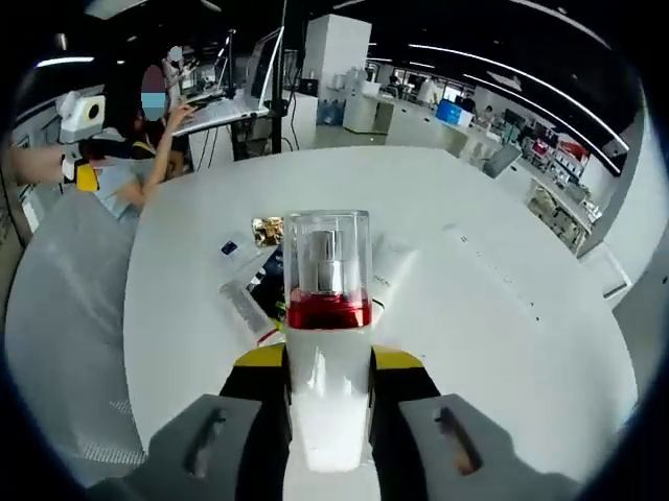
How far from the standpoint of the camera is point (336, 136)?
3.158 m

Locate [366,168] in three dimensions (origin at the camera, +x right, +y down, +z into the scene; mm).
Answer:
(93, -222, 565)

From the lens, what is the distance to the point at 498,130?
3.425m

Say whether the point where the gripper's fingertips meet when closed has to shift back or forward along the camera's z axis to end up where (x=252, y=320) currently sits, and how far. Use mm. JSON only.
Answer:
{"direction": "forward", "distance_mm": 77}

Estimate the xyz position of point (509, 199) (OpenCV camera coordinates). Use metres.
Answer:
(0.677, -0.192, 0.622)

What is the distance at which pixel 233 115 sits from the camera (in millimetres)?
449

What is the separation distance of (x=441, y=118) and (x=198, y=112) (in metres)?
2.530

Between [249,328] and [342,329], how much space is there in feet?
0.500

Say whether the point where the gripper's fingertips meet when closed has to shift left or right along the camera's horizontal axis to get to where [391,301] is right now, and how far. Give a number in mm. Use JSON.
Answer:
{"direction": "right", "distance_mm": 66}

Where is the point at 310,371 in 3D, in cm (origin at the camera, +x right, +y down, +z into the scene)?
(-0.9, 5.2, 8.4)

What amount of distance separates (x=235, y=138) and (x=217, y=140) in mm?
242

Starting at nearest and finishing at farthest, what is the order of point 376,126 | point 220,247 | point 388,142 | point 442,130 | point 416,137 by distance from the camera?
point 220,247 → point 442,130 → point 416,137 → point 388,142 → point 376,126

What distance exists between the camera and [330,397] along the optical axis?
3.27 inches

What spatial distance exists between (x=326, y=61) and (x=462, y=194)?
167.66 inches

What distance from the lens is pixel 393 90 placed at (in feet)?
11.034

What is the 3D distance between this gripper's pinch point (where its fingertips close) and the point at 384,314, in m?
0.143

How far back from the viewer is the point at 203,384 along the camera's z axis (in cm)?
16.8

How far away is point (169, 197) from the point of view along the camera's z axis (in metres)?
0.393

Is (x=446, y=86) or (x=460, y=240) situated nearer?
(x=460, y=240)

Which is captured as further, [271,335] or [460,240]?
[460,240]

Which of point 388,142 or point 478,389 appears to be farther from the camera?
point 388,142

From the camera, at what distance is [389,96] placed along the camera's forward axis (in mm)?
2998

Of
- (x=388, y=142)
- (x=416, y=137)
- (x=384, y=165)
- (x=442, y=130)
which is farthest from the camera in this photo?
(x=388, y=142)

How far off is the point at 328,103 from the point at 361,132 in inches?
37.92

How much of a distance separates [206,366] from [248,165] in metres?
0.489

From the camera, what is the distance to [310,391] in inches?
3.28

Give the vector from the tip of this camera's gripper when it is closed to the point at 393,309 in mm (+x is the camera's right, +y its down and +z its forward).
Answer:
(66, 20, 137)
